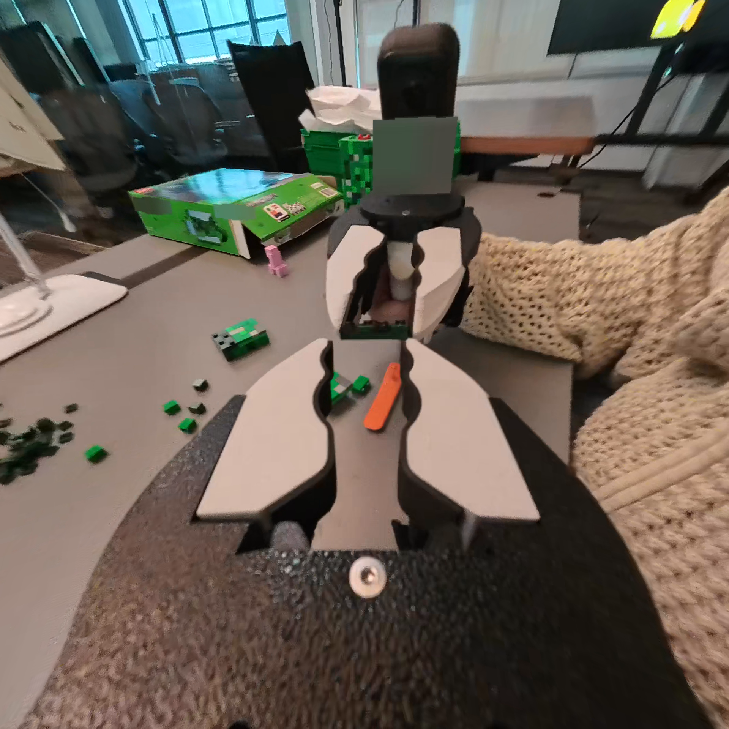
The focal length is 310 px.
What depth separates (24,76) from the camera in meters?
3.415

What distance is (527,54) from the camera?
2.906 metres

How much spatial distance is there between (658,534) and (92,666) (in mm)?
231

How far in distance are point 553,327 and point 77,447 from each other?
41.7cm

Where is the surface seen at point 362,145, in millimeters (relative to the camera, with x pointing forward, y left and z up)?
(412, 3, 295)

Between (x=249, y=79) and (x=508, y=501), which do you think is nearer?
(x=508, y=501)

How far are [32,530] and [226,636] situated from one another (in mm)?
261

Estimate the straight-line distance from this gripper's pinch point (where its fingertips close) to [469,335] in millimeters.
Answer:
216

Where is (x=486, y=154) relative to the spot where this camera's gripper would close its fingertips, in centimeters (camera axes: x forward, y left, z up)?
(60.5, -29.7, 50.4)

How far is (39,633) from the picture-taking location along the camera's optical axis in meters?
0.160

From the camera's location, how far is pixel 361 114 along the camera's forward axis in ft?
1.840

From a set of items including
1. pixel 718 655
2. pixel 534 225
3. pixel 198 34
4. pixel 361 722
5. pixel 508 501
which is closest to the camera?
pixel 361 722

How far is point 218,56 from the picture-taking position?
401.9cm

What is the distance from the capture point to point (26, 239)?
264.6cm

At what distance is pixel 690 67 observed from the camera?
176.4cm

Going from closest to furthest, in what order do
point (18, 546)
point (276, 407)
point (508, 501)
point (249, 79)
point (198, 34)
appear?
point (508, 501), point (276, 407), point (18, 546), point (249, 79), point (198, 34)

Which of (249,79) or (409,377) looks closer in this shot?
(409,377)

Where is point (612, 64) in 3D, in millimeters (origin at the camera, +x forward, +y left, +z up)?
(2681, -2172, 2631)

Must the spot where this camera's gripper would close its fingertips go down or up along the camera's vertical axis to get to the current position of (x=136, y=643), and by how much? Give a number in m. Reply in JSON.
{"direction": "down", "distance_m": 0.048}

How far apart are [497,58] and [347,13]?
1.639 metres

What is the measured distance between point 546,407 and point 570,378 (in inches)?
1.86

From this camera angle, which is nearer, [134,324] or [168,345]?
[168,345]

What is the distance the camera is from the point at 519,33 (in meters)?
2.846

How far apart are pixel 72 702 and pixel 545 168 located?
426.2cm

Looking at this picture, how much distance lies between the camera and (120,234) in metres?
2.520

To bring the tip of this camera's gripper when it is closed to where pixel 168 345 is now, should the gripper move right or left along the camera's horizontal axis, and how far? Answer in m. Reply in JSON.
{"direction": "left", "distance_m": 0.218}

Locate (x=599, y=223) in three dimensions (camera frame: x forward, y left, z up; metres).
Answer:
(2.273, -1.745, 1.045)
